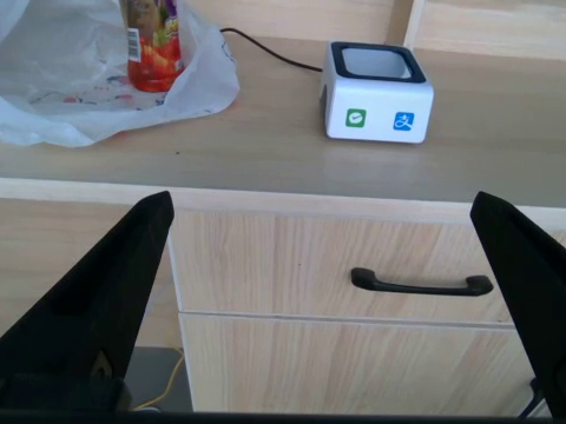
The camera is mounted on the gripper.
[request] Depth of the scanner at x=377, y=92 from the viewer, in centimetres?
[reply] Depth: 35.6 centimetres.
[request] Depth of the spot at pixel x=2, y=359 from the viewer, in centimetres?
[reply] Approximately 6.9 centimetres.
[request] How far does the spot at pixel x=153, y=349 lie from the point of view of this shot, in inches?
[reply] Approximately 48.0 inches.
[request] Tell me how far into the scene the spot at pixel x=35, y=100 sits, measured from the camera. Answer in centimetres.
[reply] The camera is 40.7 centimetres from the spot at pixel x=35, y=100.
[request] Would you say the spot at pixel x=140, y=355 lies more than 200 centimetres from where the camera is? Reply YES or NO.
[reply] NO.
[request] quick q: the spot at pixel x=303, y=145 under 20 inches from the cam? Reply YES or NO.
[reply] YES.
